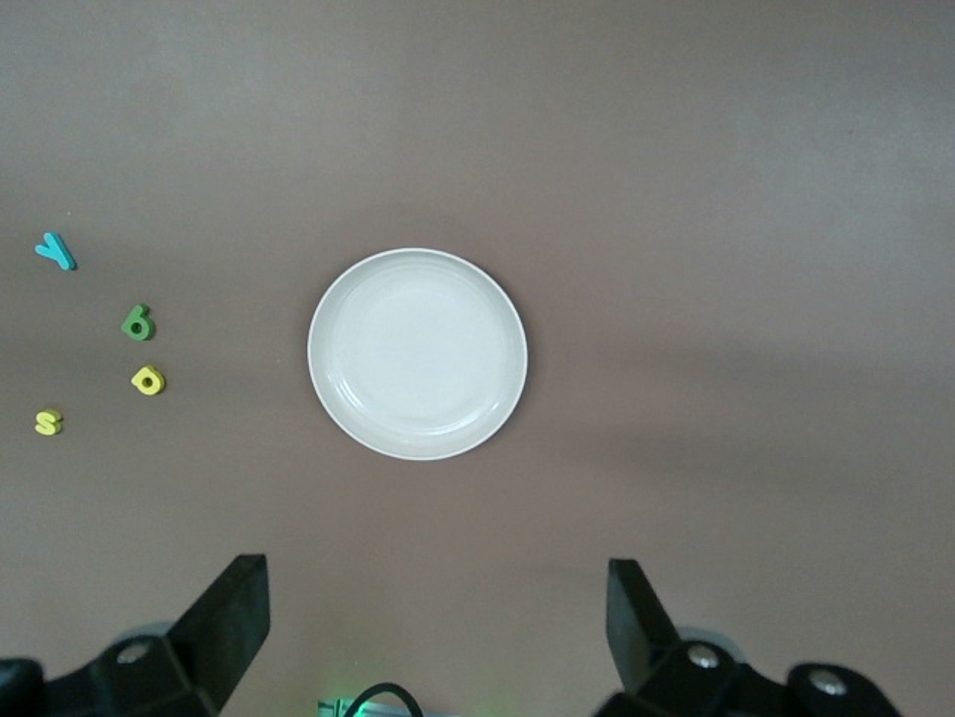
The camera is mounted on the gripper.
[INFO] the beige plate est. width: 0.201 m
